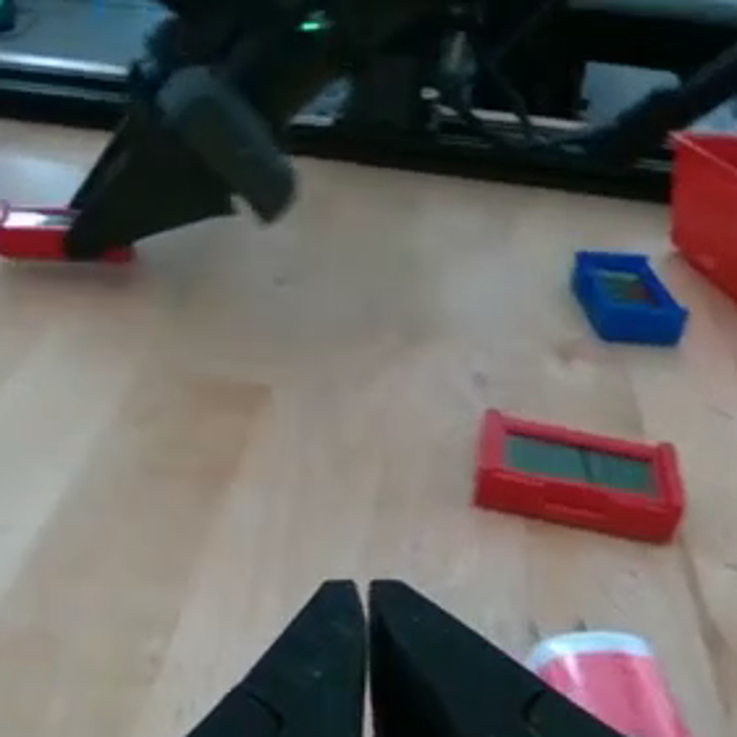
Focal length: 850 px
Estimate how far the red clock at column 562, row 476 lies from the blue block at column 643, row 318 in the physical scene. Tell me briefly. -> Straight line: 5.3 inches.
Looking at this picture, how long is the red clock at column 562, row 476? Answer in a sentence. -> I'd put the red clock at column 562, row 476 at 2.4 inches.
